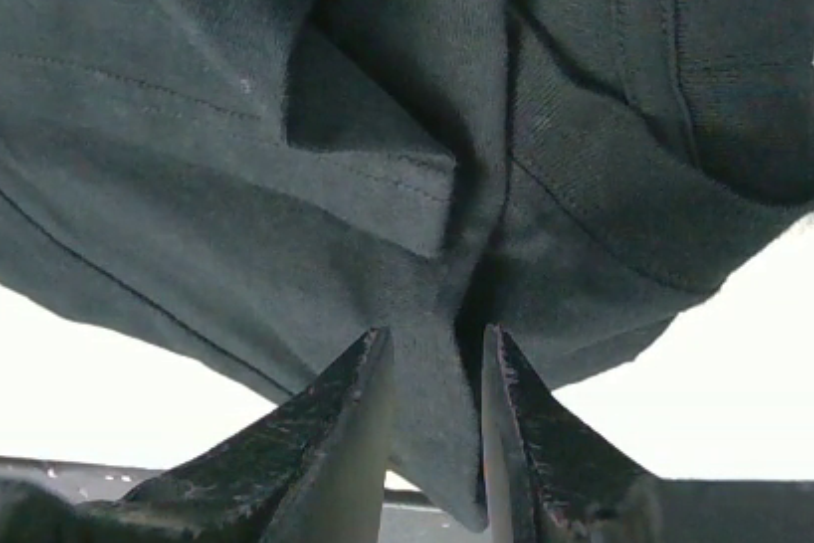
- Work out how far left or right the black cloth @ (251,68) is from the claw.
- Left: 3.0 cm.
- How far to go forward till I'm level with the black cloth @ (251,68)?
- About 2.6 cm.
